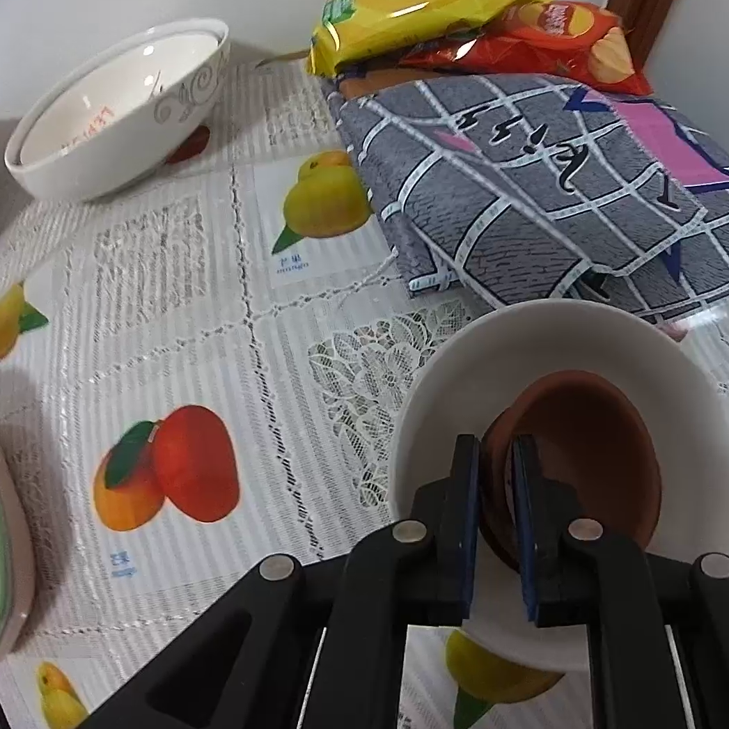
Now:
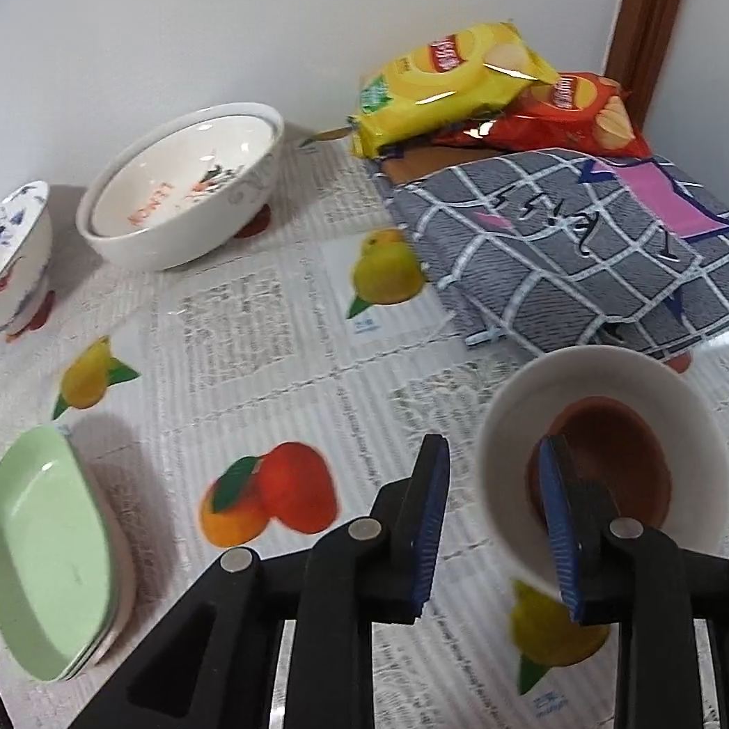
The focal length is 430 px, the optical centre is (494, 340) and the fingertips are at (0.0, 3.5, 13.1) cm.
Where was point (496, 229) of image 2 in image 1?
[458, 150]
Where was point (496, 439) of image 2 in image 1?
[436, 413]
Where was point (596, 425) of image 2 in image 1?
[568, 409]
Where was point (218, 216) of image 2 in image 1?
[143, 136]
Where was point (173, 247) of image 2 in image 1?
[94, 173]
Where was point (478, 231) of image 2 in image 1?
[434, 149]
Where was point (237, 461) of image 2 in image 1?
[133, 426]
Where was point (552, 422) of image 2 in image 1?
[514, 400]
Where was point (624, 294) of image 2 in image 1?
[613, 241]
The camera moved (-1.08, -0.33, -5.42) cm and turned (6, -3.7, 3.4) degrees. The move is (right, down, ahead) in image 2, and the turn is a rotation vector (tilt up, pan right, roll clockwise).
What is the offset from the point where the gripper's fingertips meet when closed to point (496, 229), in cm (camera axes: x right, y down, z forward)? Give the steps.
Same point in image 1: (458, 150)
Lens distortion: too large to triangulate
Estimated depth ≈ 26.5 cm
Right of the camera ≈ 0.2 cm
Down from the camera ≈ -7.0 cm
Offset = (right, down, depth) - fingertips = (0.2, -7.0, 26.5) - (0.0, 3.5, 13.1) = (0.2, -10.5, 13.4) cm
Between the fingers? no
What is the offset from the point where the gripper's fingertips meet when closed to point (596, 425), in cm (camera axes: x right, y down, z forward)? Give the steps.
Same point in image 1: (568, 409)
Lens distortion: too large to triangulate
Estimated depth ≈ 19.8 cm
Right of the camera ≈ 4.9 cm
Down from the camera ≈ 4.1 cm
Offset = (right, down, depth) - fingertips = (4.9, 4.1, 19.8) - (0.0, 3.5, 13.1) = (4.9, 0.6, 6.7) cm
Between the fingers? no
